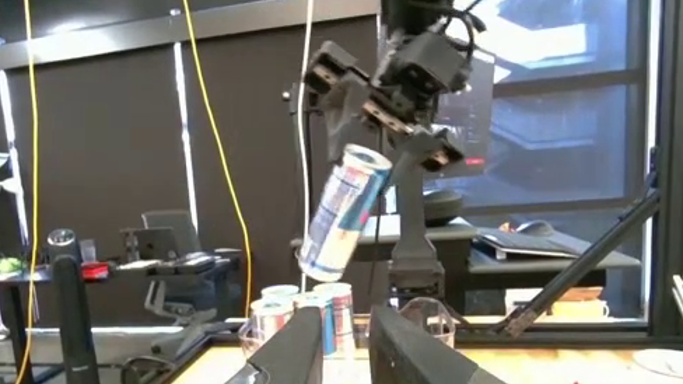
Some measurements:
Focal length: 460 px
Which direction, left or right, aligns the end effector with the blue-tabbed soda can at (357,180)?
right
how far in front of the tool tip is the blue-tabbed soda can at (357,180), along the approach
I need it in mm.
320 mm
